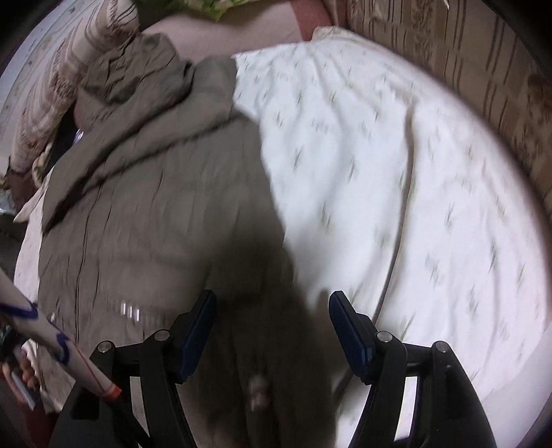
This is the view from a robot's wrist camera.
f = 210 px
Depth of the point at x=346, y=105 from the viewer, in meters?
0.206
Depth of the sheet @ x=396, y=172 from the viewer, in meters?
0.157
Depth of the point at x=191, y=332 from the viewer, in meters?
0.076
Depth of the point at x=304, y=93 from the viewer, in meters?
0.234
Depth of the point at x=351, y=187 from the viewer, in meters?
0.161
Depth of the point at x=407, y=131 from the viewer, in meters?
0.172
